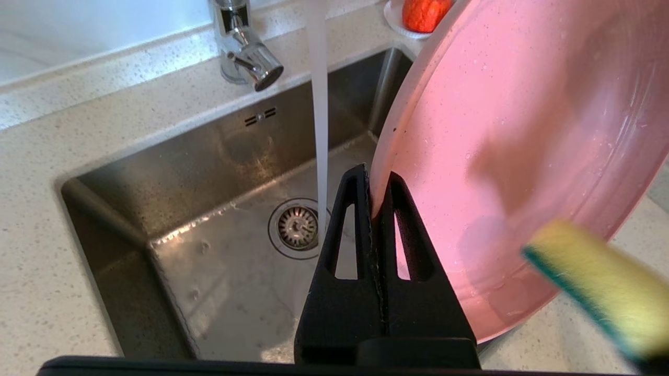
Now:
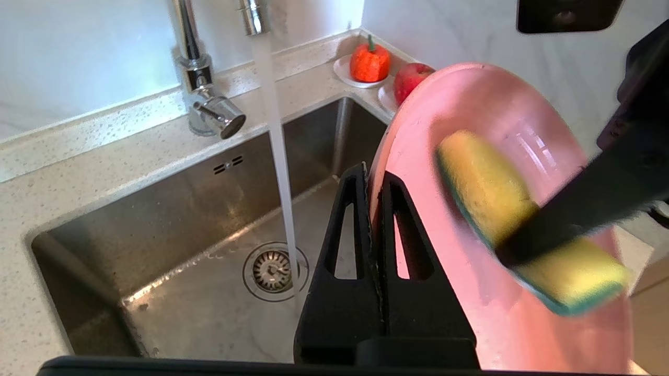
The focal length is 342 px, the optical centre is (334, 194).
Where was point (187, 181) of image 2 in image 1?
[217, 133]
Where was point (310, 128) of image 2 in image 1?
[350, 81]
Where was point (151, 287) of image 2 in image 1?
[178, 232]
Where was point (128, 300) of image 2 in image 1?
[156, 242]
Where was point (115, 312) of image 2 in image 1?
[144, 254]
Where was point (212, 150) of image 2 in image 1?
[244, 100]
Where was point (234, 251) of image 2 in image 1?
[260, 204]
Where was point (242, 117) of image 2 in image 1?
[280, 68]
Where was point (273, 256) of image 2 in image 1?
[299, 212]
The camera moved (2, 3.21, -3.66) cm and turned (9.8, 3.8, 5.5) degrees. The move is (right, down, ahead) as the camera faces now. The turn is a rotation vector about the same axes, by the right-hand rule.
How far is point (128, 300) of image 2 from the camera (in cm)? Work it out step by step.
Same point in image 1: (156, 242)
Lens distortion: small
Corrected for the turn = (156, 242) rotated by (-9.8, -3.8, -5.5) degrees = (126, 327)
Parallax in y = 327 − 300 = 27 px
Pixels from centre = 327 − 194 = 133 px
Depth = (focal length × move down − pixels from centre × move ahead) ÷ parallax = (342 × 3.21 − 133 × (-3.66)) ÷ 27 = (1097.82 − (-486.78)) ÷ 27 = 1584.6 ÷ 27 = 58.7 cm
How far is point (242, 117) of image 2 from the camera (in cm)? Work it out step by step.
Same point in image 1: (280, 68)
Lens distortion: small
Corrected for the turn = (280, 68) rotated by (-9.8, -3.8, -5.5) degrees = (251, 136)
Parallax in y = 136 − 117 = 19 px
Pixels from centre = 136 − 194 = -58 px
Depth = (focal length × move down − pixels from centre × move ahead) ÷ parallax = (342 × 3.21 − (-58) × (-3.66)) ÷ 19 = (1097.82 − 212.28) ÷ 19 = 885.54 ÷ 19 = 46.6 cm
